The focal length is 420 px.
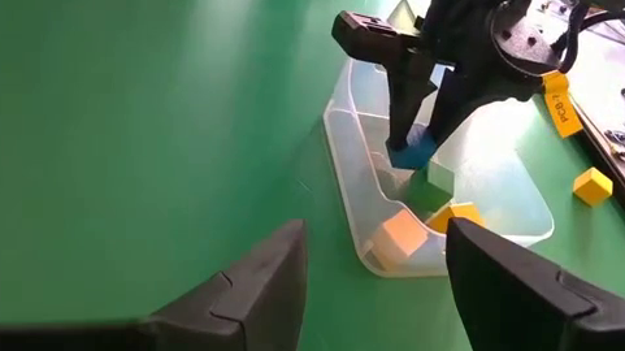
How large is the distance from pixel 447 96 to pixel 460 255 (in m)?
0.261

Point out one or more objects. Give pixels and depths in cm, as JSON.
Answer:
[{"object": "blue block", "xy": [412, 157], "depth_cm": 34.9}]

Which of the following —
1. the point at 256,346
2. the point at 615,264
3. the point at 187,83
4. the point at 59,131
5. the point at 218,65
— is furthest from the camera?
the point at 615,264

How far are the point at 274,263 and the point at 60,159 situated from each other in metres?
0.255

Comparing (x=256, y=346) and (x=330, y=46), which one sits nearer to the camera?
(x=256, y=346)

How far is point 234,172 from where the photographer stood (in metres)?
0.326

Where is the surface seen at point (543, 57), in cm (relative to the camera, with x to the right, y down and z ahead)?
(14.2, -7.2, 24.7)

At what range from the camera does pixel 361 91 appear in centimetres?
40.4

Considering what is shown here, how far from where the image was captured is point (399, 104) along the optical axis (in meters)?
0.312

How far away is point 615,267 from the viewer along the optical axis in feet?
1.451

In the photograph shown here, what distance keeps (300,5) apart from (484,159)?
0.289m

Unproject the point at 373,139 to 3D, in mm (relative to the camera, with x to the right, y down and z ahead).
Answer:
(60, -35, 412)

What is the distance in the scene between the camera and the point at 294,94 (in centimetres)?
40.7

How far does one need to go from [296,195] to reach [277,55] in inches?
6.74

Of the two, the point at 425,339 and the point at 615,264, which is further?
the point at 615,264

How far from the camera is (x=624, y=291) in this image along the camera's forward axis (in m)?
0.424

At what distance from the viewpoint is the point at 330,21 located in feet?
1.688

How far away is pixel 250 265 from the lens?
0.259 ft
